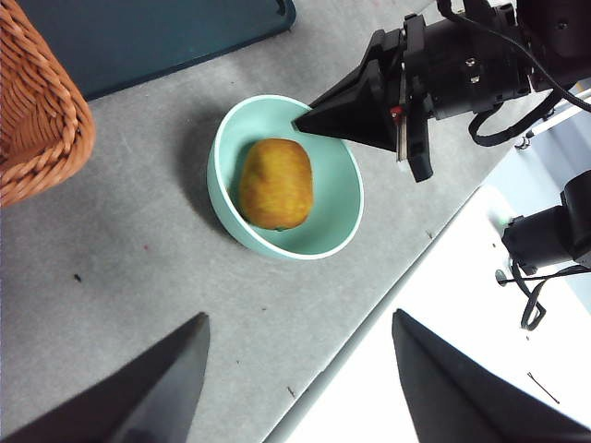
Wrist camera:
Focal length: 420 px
Does the claw lie to the right of the teal-green bowl near column 259, row 117 here? Return a boolean.
Answer:
True
Would 300 millimeters of travel straight ahead put the fingertips short of the brownish-orange fruit? Return a boolean.
Answer:
False
Is the brownish-orange fruit located more than 10 millimeters to one side of the gripper's pointing line? Return a boolean.
Answer:
True
Which vertical direction in the frame moves the gripper away from the teal-green bowl near column 259, row 117?
Answer:
Down
